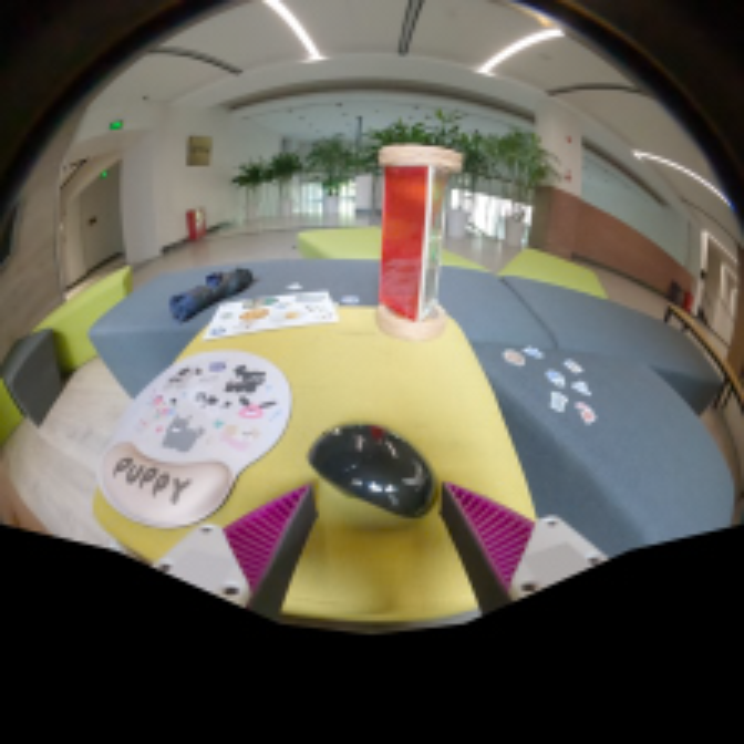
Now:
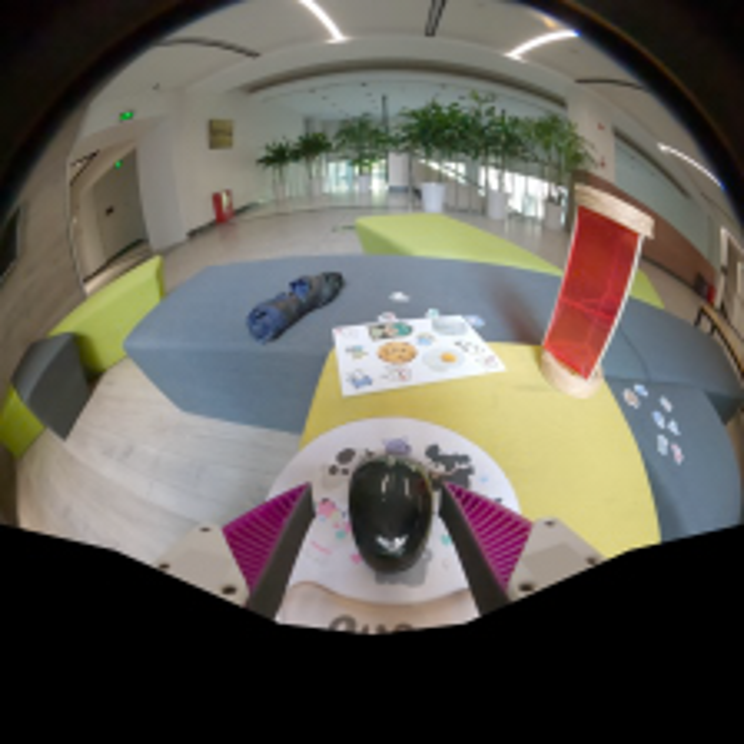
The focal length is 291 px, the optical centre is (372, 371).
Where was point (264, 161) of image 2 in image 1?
[238, 180]
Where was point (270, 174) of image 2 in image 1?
[244, 194]
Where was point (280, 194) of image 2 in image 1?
[252, 214]
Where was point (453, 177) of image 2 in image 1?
hidden
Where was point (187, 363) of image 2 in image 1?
[131, 346]
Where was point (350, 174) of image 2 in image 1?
[320, 196]
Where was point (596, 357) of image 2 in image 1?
[417, 295]
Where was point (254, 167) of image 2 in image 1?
[228, 186]
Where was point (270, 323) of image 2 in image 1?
[184, 306]
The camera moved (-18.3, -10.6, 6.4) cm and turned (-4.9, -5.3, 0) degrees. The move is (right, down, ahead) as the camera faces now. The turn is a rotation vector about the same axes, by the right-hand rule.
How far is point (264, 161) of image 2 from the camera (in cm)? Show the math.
Match in image 1: (238, 180)
Lens distortion: too large to triangulate
Depth by eye ≈ 461.6 cm
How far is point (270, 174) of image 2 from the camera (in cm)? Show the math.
Match in image 1: (244, 194)
Lens distortion: too large to triangulate
Depth by eye ≈ 491.3 cm
